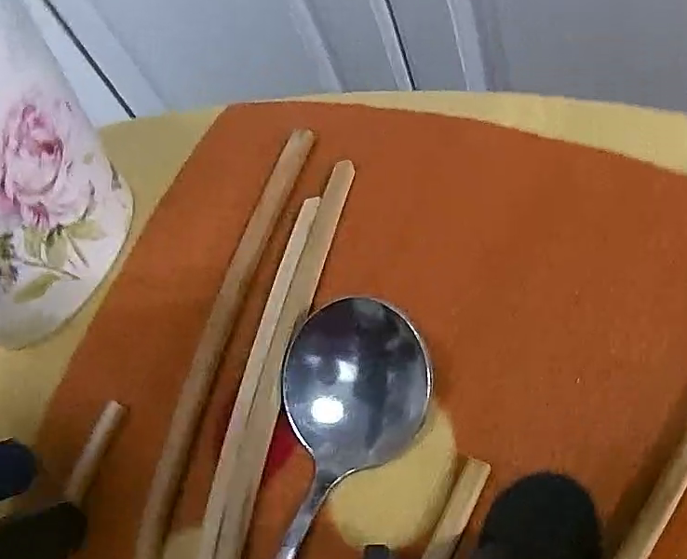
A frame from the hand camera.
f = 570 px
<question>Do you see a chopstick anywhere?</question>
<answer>Yes.</answer>
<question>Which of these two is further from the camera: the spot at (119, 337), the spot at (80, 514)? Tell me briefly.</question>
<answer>It would be the spot at (119, 337).</answer>
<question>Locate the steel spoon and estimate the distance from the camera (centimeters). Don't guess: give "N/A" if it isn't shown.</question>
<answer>(356, 383), 12.8 cm</answer>
